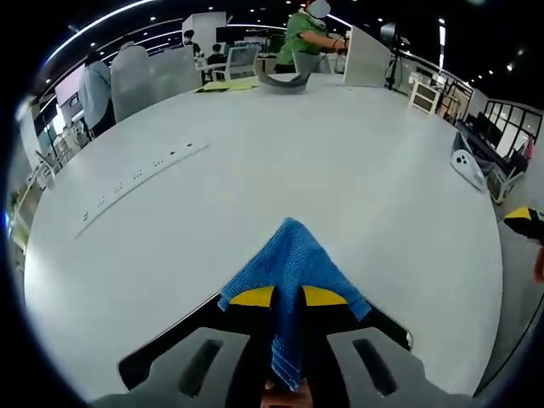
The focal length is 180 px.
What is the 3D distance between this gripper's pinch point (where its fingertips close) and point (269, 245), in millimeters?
25

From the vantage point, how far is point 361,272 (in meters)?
0.144

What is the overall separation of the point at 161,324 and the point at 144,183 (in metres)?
0.202

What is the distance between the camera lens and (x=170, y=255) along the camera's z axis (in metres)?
0.146

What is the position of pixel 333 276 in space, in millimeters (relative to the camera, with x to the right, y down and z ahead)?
(38, 51, 122)

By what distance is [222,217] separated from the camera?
0.586ft

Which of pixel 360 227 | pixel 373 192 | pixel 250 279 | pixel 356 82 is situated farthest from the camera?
pixel 356 82

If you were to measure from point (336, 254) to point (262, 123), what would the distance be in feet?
0.937

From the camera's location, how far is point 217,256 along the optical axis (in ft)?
0.494

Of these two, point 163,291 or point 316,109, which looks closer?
point 163,291

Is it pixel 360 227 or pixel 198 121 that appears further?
pixel 198 121

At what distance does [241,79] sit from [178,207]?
788 mm

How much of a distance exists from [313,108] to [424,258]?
0.418m

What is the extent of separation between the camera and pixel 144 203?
0.609 feet

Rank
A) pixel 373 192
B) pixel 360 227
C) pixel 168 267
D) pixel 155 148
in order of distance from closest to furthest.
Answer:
pixel 168 267
pixel 360 227
pixel 373 192
pixel 155 148

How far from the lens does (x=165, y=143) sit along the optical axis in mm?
286

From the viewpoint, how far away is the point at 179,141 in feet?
0.937

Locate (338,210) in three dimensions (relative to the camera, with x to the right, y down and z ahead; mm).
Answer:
(62, 3, 190)

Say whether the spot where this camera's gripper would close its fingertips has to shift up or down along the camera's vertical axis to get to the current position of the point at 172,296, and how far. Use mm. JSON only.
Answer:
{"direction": "down", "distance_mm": 26}

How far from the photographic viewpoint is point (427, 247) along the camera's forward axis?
0.520ft

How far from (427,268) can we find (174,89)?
8.329 feet

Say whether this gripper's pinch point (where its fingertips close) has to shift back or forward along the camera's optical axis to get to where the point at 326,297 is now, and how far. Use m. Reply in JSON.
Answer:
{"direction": "back", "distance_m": 0.033}

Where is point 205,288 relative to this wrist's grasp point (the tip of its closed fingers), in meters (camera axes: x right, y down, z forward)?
(-0.061, 0.017, 0.006)

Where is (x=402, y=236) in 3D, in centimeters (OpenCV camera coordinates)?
(13.7, 3.3, 16.9)

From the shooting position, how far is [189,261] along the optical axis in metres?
0.144

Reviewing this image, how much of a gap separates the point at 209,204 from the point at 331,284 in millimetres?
148
